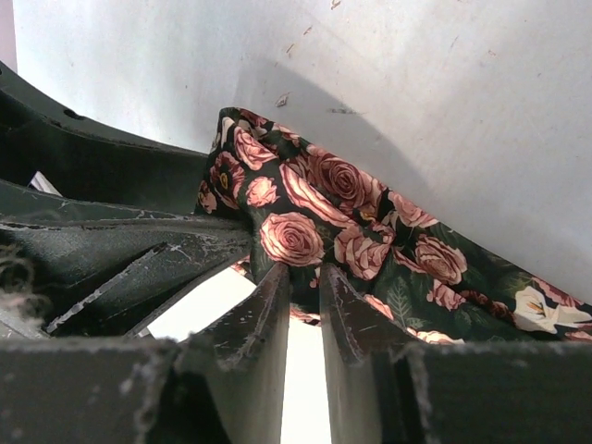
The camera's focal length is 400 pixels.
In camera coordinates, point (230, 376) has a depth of 4.5 centimeters.
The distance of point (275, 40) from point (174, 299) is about 11.5 centimeters.
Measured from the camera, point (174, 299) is 15.9 centimeters away.
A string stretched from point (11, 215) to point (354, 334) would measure 10.4 centimeters.
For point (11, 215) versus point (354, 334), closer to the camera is point (354, 334).
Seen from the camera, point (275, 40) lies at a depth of 16.7 centimeters.
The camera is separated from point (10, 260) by 13.1 centimeters.
